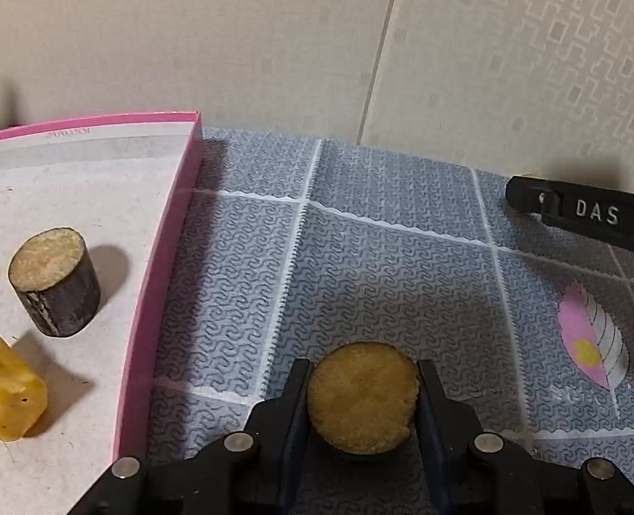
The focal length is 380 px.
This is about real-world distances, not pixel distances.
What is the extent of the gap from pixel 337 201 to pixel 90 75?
0.706ft

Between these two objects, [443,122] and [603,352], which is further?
[443,122]

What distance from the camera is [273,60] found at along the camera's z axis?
0.716 ft

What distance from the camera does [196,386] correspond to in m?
0.124

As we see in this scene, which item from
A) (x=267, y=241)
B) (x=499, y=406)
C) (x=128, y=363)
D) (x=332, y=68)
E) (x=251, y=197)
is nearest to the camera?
(x=128, y=363)

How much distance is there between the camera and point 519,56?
0.190 metres

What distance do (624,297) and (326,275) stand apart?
18.5 centimetres

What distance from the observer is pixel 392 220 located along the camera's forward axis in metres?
0.197

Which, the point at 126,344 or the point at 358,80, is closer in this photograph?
the point at 126,344

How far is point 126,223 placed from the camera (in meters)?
0.173

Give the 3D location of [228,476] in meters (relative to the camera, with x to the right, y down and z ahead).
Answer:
(-0.019, 0.044, 0.066)

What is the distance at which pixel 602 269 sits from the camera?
0.192 metres

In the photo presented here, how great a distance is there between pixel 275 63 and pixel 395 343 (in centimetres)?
18.4

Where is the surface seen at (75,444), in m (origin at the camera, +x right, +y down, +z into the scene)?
(-0.087, 0.063, 0.101)

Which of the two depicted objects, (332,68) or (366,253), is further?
(332,68)

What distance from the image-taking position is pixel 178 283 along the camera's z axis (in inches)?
6.06

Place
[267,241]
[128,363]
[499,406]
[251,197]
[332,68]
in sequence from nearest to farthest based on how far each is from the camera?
1. [128,363]
2. [499,406]
3. [267,241]
4. [251,197]
5. [332,68]

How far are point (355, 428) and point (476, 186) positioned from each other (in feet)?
0.622

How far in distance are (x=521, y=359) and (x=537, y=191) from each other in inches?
3.56

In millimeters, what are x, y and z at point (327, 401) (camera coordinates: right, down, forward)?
(2, 39, 97)

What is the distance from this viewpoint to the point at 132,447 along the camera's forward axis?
92mm

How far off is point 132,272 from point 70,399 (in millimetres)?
62

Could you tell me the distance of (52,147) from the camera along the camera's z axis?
0.193 metres
